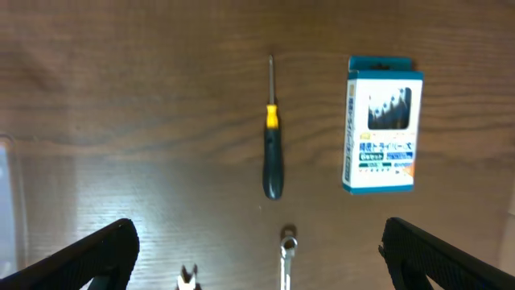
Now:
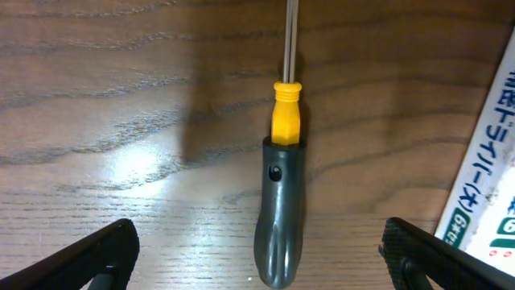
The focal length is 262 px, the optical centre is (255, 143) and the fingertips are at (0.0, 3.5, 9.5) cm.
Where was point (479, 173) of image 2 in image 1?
[349, 137]
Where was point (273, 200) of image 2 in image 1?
[270, 152]
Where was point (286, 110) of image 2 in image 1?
[272, 116]
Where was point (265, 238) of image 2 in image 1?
[267, 173]
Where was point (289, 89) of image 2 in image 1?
[273, 107]
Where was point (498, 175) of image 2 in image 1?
[353, 135]
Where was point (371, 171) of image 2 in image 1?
[309, 143]
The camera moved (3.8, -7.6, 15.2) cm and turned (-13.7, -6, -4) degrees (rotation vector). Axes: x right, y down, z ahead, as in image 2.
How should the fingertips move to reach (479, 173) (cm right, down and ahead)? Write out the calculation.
Match in image 1: (349, 137)
Lens distortion: small
Corrected for the turn = (349, 137) rotated by (13.7, 6, 4) degrees = (388, 79)
Disparity in y = 79 - 173 = -94 px
Pixels from centre = 79 - 143 = -64 px
Depth = (focal length · move down - pixels from centre · move ahead) / disparity = (262 · (-7.6) - (-64) · 15.2) / (-94) = (-1991.2 - (-972.8)) / (-94) = -1018.4 / (-94) = 10.8 cm
Right of the camera ≈ 9.4 cm
Down from the camera ≈ 1.3 cm
Offset = (right, down, depth) - fingertips = (9.4, 1.3, 10.8) - (0.0, 3.5, 9.5) = (9.4, -2.2, 1.3) cm
If I closed now, would that point be between the fingertips? no
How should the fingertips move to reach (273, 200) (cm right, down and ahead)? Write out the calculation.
Match in image 1: (270, 152)
Lens distortion: small
Corrected for the turn = (270, 152) rotated by (13.7, 6, 4) degrees = (300, 90)
Disparity in y = 90 - 200 = -110 px
Pixels from centre = 90 - 143 = -53 px
Depth = (focal length · move down - pixels from centre · move ahead) / disparity = (262 · (-7.6) - (-53) · 15.2) / (-110) = (-1991.2 - (-805.6)) / (-110) = -1185.6 / (-110) = 10.8 cm
Right of the camera = (x - centre x) · depth / focal length = (273 - 255) · 10.8 / 262 = 0.7 cm
Down from the camera = (y - centre y) · depth / focal length = (200 - 143) · 10.8 / 262 = 2.3 cm
Offset = (right, down, depth) - fingertips = (0.7, 2.3, 10.8) - (0.0, 3.5, 9.5) = (0.7, -1.2, 1.3) cm
If I closed now, would that point be between the fingertips? no
